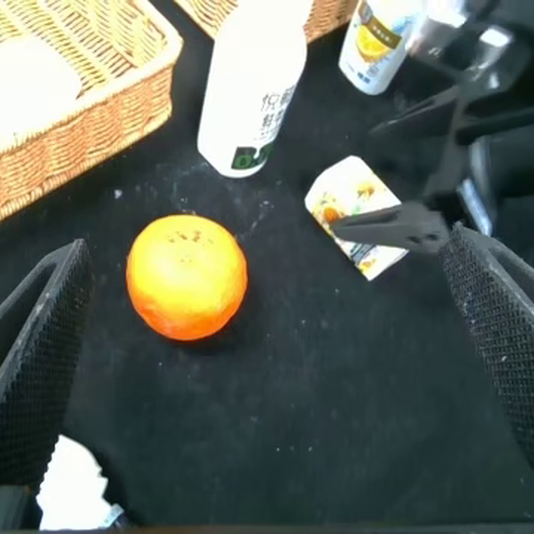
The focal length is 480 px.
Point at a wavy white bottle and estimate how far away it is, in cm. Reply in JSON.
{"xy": [260, 51], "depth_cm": 28.3}
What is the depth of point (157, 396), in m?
0.296
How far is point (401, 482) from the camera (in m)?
0.298
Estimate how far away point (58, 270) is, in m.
0.105
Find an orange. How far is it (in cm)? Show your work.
Location: (187, 279)
Endpoints: (186, 215), (186, 340)
Size in pixels = 340 - 215 = 125 px
Actual size ≈ 7.2 cm
Distance = focal length * actual size / size in pixels = 480 * 7.2 / 125 = 27.6 cm
